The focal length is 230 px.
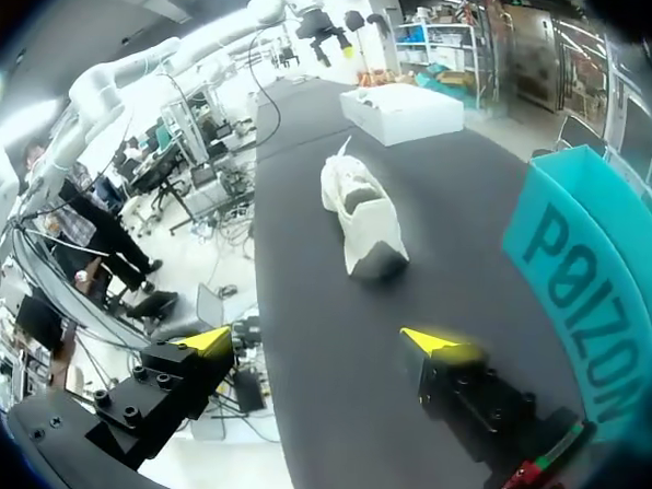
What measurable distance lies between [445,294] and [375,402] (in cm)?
16.5

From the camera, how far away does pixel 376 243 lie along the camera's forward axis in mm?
274

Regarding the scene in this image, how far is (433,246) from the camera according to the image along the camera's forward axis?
1.096 feet

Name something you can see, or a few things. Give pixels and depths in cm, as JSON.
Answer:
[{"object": "shoe", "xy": [361, 213], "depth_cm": 26.0}]

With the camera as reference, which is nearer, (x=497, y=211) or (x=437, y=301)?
(x=437, y=301)

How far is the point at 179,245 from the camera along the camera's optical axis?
6.226 ft

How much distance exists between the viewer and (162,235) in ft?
7.103

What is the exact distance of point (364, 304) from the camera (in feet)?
0.993

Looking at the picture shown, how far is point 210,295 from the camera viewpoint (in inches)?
43.26

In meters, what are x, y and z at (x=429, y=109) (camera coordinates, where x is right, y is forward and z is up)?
(0.287, 0.513, 0.371)

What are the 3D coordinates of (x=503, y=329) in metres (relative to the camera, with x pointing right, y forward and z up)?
(0.232, 0.218, -0.108)

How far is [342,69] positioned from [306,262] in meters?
5.102

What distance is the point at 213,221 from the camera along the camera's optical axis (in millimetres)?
1934

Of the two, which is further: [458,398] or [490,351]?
[490,351]

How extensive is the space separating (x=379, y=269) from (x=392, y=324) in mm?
82

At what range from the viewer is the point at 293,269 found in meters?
0.374

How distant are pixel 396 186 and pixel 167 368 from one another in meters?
0.470
